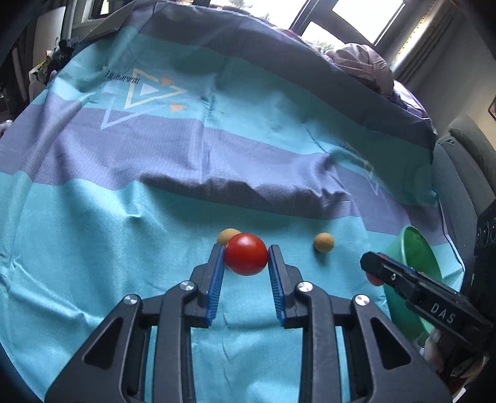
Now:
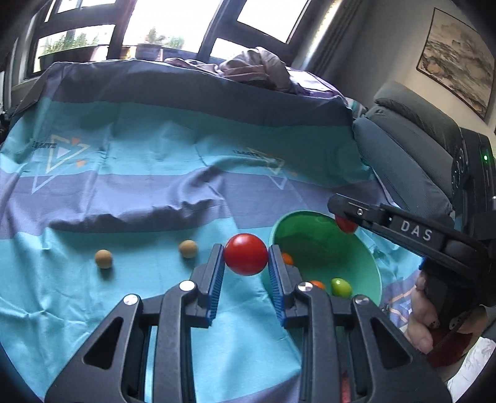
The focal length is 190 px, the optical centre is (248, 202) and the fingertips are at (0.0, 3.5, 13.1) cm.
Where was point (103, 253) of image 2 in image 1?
[233, 233]
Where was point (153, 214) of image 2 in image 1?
[295, 196]
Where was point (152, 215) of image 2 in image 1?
[294, 196]
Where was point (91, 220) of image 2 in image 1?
[216, 185]
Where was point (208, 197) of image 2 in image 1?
[339, 189]
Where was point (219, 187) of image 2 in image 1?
[340, 180]
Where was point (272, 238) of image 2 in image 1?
[403, 251]
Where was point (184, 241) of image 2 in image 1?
[322, 234]
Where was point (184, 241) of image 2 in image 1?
[321, 233]
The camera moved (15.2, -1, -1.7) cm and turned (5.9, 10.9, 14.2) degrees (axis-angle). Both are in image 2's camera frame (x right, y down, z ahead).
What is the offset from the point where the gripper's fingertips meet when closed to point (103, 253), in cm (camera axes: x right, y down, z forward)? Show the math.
In image 1: (233, 233)
Lens distortion: too large to triangulate
Depth ≈ 18.7 cm
Right of the camera ≈ -18.9 cm
Down from the camera ≈ 6.6 cm
Offset = (right, down, depth) − fingertips = (-18.9, 6.6, 18.7) − (0.0, 3.5, 13.1) = (-18.9, 3.1, 5.6) cm
Would the fingertips close on that exact spot? no
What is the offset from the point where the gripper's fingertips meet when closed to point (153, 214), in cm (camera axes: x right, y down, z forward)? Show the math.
In image 1: (295, 196)
Lens distortion: too large to triangulate
Depth ≈ 25.5 cm
Right of the camera ≈ -14.0 cm
Down from the camera ≈ 1.8 cm
Offset = (right, down, depth) − fingertips = (-14.0, 1.8, 25.5) − (0.0, 3.5, 13.1) = (-14.0, -1.7, 12.4) cm
Would the fingertips close on that exact spot? no
